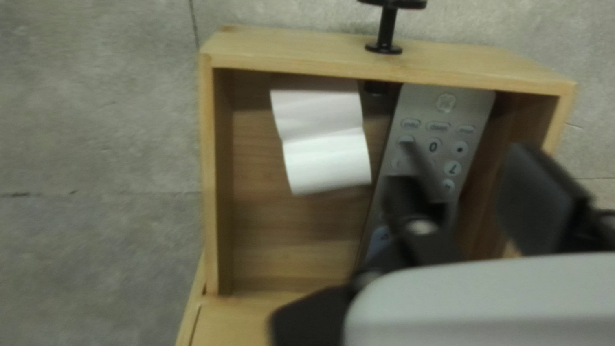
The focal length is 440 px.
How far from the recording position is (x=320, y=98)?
0.193 m

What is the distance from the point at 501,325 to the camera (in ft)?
0.231

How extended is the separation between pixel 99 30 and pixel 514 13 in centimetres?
22.1

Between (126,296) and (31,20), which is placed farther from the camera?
(126,296)

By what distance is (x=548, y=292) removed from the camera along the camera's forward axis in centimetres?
7.6

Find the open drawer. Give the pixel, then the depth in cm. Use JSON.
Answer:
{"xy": [411, 67], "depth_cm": 17.3}

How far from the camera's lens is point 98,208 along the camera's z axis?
29.8 centimetres

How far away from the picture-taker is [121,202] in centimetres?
29.6

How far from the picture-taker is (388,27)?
18.4 cm

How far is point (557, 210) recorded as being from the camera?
124mm

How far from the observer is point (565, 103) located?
0.176 metres

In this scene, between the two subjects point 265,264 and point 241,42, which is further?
point 265,264

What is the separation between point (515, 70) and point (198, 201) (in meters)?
0.205

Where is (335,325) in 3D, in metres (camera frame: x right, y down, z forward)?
(0.006, 0.034, 0.098)

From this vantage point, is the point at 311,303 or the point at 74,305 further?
the point at 74,305

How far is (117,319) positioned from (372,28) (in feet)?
0.990

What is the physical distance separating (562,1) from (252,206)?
0.676ft

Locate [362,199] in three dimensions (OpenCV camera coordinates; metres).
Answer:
(0.034, 0.017, 0.275)
